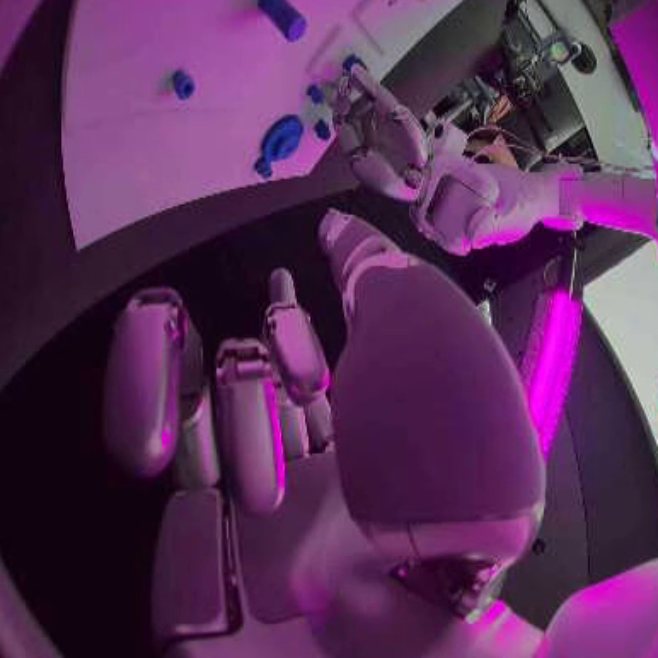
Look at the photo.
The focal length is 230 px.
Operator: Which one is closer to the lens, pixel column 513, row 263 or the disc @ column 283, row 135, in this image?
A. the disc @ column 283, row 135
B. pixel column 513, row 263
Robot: A
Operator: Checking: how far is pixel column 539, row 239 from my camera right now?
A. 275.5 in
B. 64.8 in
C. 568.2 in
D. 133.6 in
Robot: B
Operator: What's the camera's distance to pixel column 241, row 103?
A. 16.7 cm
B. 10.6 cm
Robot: A
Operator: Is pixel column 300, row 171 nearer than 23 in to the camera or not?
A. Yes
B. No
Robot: A
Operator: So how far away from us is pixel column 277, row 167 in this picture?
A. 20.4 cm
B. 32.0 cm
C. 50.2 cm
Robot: B
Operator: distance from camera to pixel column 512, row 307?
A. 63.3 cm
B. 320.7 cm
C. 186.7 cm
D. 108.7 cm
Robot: C
